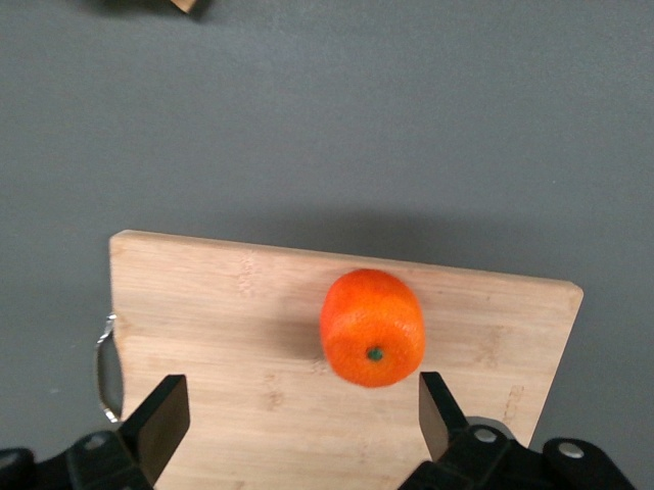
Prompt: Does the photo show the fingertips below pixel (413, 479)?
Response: No

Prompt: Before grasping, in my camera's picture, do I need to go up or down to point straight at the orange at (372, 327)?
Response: Up

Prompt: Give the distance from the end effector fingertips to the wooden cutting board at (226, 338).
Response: 13.9 cm

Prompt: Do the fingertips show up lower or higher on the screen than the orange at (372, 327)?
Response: Lower

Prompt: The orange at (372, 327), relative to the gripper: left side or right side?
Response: Right

